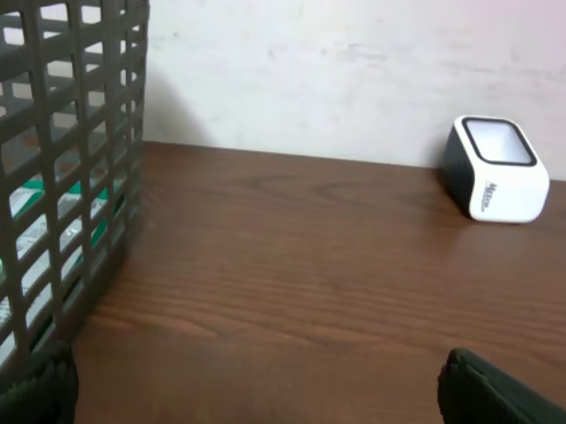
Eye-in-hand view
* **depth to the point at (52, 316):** 25.1 centimeters
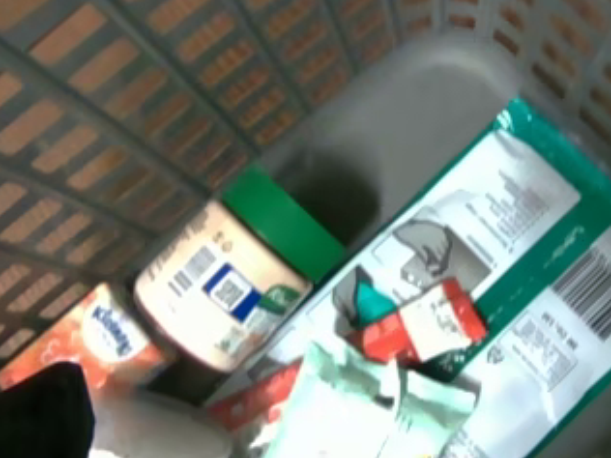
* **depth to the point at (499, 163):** 32.6 centimeters
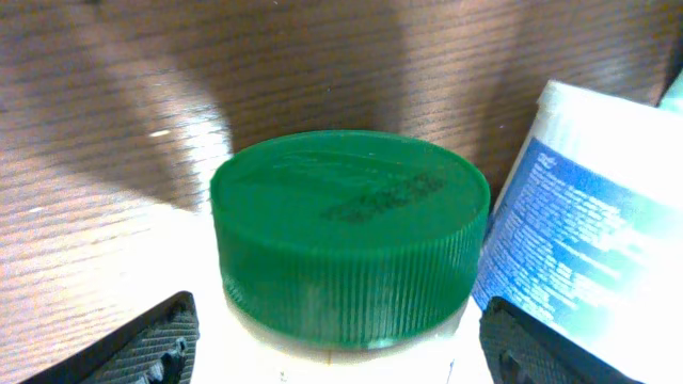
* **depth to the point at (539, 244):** 9.9 centimeters
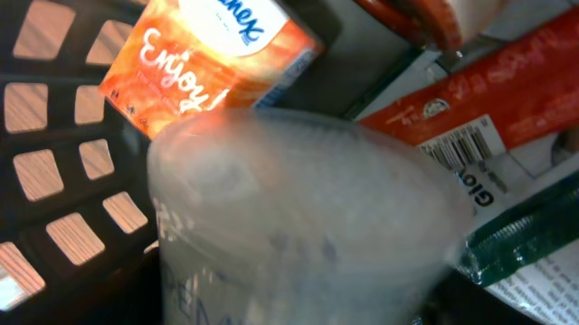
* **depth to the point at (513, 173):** 9.8 centimeters
